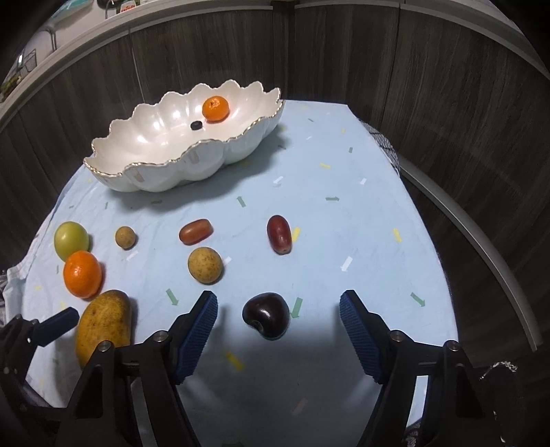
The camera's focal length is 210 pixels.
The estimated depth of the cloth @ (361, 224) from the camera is 7.2 inches.
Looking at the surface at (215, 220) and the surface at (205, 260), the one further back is the surface at (215, 220).
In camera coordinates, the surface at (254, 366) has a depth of 4.6 inches.
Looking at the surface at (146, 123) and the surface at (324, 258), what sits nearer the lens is the surface at (324, 258).
